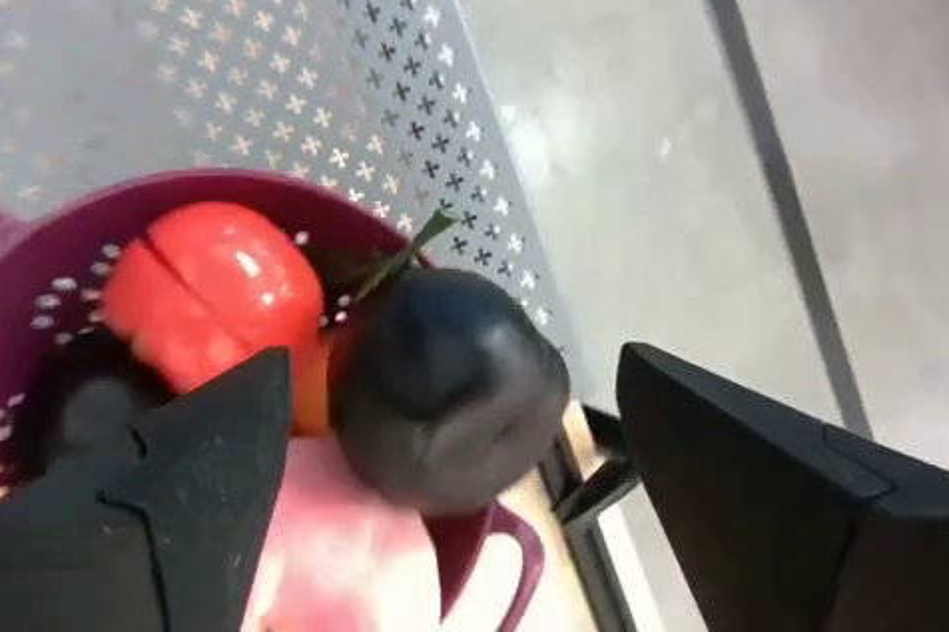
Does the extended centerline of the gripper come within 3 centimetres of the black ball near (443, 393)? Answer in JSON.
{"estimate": true}
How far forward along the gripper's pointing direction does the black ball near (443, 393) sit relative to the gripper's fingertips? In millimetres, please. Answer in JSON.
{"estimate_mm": 21}
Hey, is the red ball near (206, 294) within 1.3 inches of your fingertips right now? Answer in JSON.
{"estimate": false}
